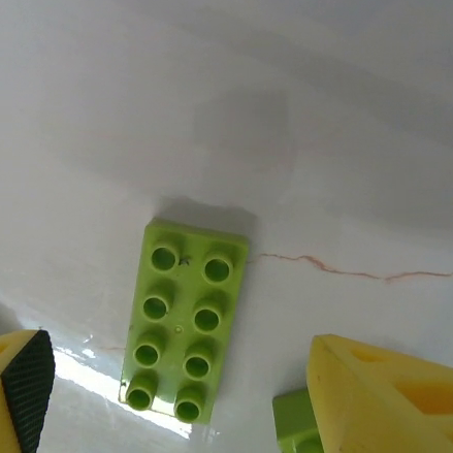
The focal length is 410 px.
Query: At a 10 millimeters opening, is the lime green eight-stud brick at pixel <183, 334> narrow enough for the gripper fingers? Write 1 for yes and 0 for no.
Result: 0
Query: Is the lime green eight-stud brick at pixel <183, 334> sitting left or right of the small green brick at pixel <296, 427> in the photo?
Result: left
Query: In the picture, does the path from the lime green eight-stud brick at pixel <183, 334> to the small green brick at pixel <296, 427> go down or up?
Result: down
